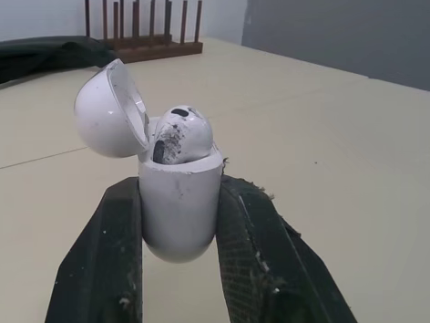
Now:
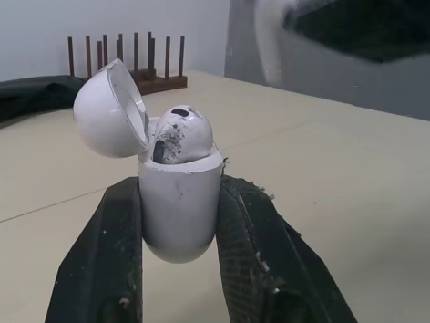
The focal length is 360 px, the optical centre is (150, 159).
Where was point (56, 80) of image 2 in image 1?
[72, 40]
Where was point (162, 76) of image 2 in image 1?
[178, 41]
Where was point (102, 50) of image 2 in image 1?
[118, 12]
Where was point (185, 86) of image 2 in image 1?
[200, 52]
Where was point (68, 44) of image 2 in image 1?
[85, 4]
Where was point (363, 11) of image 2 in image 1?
moved
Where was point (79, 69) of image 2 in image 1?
[95, 31]
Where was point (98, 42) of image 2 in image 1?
[115, 3]
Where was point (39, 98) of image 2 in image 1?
[54, 57]
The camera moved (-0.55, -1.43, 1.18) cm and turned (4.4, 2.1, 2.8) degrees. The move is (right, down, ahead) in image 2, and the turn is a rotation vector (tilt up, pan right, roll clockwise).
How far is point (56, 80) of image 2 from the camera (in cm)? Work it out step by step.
In image 1: (72, 40)
Lens distortion: small
Without the rotation = (72, 40) rotated by (-4.4, -2.1, -2.8) degrees = (55, 73)
Shift in y = 73 - 80 = -7 px, too small to triangulate
Estimated depth ≈ 56.1 cm
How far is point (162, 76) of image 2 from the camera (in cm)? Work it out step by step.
In image 1: (178, 41)
Lens distortion: small
Without the rotation = (178, 41) rotated by (-4.4, -2.1, -2.8) degrees = (159, 70)
Shift in y = 70 - 76 = -6 px, too small to triangulate
Estimated depth ≈ 74.7 cm
